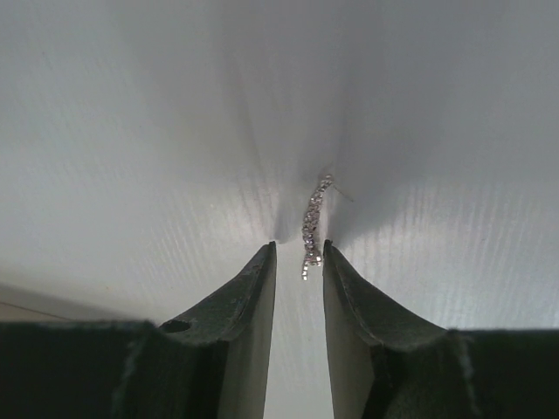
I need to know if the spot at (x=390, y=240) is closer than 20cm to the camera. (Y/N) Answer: Y
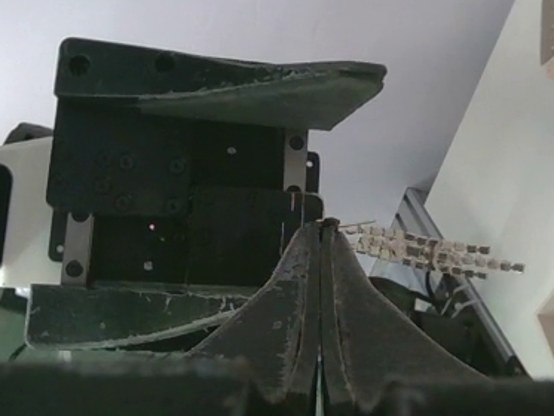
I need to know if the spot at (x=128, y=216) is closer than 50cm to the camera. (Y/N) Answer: Y
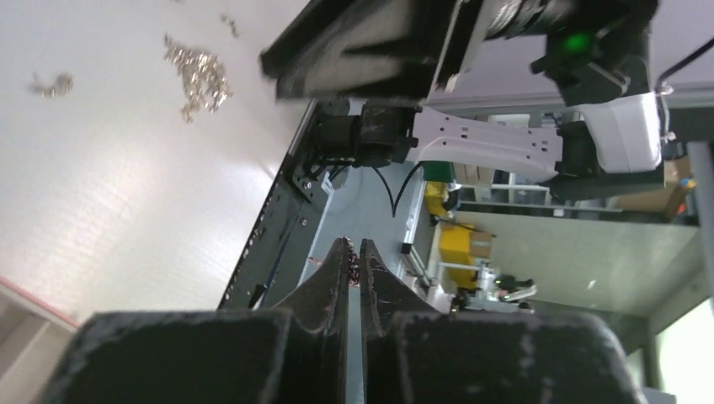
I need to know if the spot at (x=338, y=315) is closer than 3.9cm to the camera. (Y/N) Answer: N
